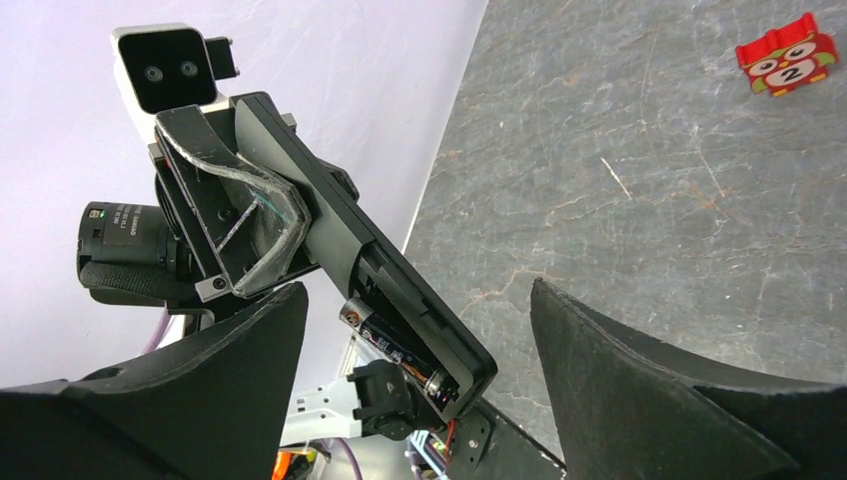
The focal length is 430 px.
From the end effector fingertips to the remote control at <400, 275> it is 0.6 inches.
